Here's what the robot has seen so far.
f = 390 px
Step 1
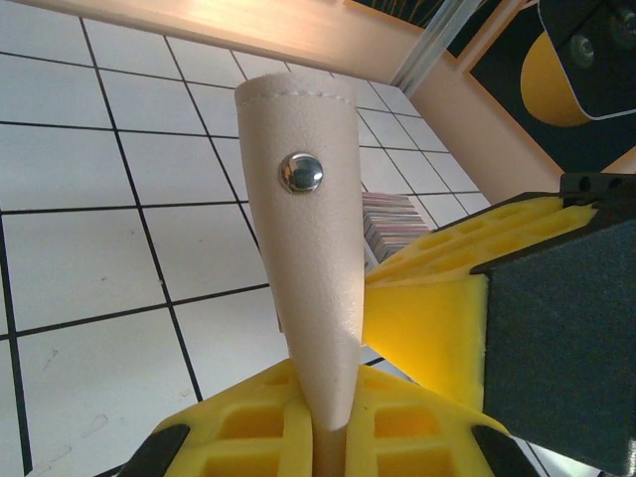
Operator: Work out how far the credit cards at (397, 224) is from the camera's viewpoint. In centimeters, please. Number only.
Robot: 42.3
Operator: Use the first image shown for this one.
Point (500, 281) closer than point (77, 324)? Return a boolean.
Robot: true
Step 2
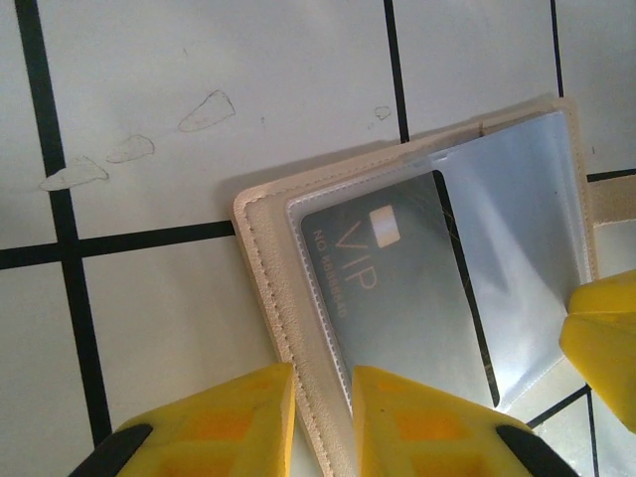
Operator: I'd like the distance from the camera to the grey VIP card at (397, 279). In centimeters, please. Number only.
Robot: 12.2
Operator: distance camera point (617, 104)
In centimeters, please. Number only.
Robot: 20.6
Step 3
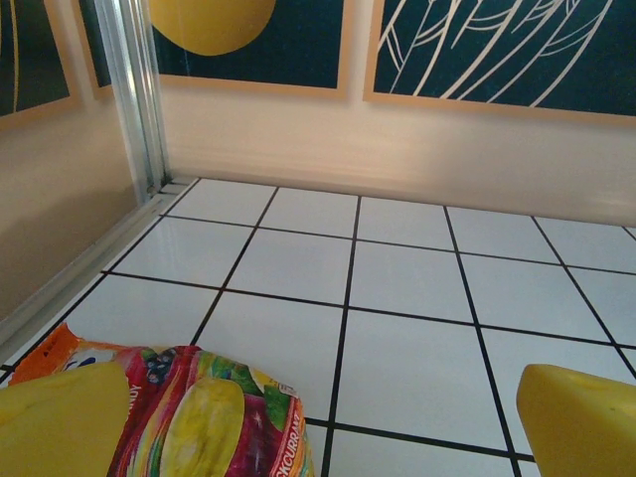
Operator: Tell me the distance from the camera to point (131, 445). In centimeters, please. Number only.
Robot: 15.7
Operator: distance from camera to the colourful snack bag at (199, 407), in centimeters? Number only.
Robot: 17.2
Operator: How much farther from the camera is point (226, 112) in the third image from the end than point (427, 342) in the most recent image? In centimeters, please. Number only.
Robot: 21.7
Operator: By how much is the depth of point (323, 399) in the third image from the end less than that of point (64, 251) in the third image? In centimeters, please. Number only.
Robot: 32.2
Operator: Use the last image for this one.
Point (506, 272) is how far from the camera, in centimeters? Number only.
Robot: 35.4
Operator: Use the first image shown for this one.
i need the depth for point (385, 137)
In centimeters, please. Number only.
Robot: 66.3
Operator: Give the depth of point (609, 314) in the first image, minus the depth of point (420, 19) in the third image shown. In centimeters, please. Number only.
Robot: -32.1
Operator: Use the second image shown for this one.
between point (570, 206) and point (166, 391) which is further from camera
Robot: point (570, 206)
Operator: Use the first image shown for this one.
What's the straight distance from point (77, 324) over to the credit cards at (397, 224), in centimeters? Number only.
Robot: 30.6
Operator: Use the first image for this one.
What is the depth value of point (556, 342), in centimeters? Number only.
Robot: 8.5
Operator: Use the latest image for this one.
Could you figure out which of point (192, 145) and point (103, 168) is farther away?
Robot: point (192, 145)
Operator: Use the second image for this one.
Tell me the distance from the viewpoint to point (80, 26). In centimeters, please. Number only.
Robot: 8.5
